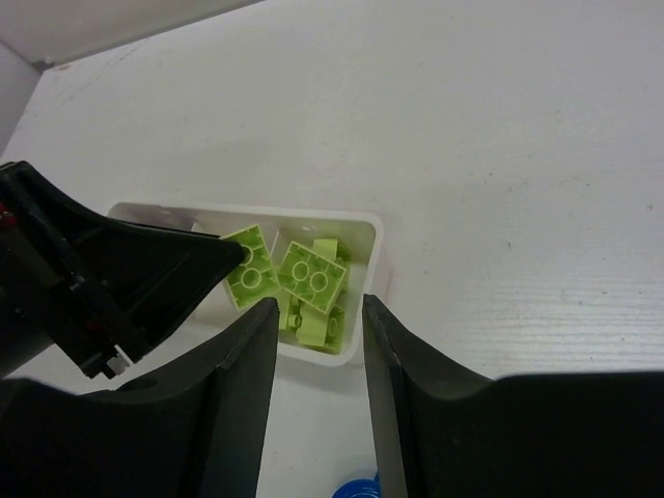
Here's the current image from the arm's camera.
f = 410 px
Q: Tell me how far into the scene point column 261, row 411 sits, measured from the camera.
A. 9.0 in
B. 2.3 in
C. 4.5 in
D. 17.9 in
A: C
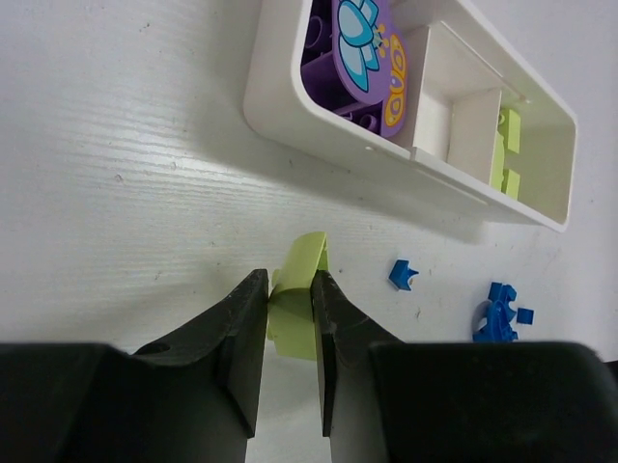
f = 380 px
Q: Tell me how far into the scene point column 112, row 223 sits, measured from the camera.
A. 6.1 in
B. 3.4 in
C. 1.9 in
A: A
